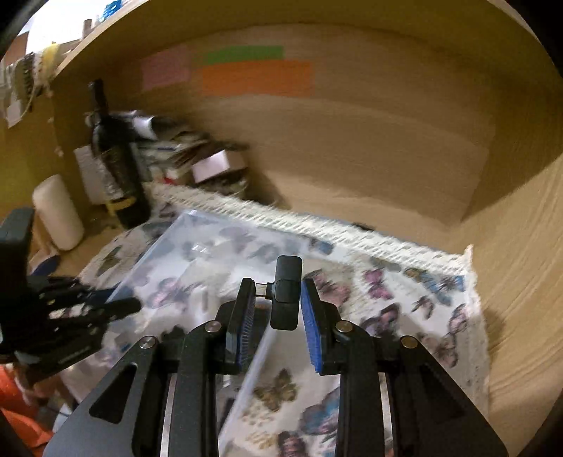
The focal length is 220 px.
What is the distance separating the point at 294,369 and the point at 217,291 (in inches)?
5.27

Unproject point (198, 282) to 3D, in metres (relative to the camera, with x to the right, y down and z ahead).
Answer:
(-0.102, 0.065, 0.270)

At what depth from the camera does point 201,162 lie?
34.8 centimetres

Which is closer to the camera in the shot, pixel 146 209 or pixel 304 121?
pixel 304 121

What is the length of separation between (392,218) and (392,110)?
0.20 m

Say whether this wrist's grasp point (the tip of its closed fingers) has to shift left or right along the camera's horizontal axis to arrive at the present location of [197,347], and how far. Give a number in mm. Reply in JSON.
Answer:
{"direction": "left", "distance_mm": 28}

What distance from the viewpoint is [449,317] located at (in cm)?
21.9

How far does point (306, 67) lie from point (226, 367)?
1.181 feet

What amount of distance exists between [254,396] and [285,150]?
0.36m

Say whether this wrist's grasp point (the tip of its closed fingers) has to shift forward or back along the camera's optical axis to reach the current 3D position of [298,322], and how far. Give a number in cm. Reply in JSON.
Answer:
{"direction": "forward", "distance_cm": 10.5}

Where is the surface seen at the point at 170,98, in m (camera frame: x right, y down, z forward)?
(-0.223, -0.285, 0.356)

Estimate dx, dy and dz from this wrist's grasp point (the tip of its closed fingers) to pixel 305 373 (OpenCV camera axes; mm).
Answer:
(29, 108, 59)

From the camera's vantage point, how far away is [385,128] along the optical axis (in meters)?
0.28

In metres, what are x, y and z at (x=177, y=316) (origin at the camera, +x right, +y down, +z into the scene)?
(-0.119, 0.100, 0.230)

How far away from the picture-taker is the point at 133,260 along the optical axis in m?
0.29

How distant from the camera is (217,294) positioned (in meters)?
0.26

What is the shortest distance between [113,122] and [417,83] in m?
0.48

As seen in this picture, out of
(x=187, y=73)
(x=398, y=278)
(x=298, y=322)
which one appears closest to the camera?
(x=298, y=322)

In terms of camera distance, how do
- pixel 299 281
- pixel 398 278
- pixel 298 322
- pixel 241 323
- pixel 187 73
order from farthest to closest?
pixel 187 73 > pixel 398 278 > pixel 298 322 > pixel 299 281 > pixel 241 323

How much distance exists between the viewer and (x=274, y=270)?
0.951 ft

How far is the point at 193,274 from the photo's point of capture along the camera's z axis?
0.917ft

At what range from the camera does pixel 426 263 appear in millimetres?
282

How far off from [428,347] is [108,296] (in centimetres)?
36.8

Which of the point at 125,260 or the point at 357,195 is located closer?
the point at 125,260

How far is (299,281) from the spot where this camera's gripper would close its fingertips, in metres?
0.01

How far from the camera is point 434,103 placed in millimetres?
214
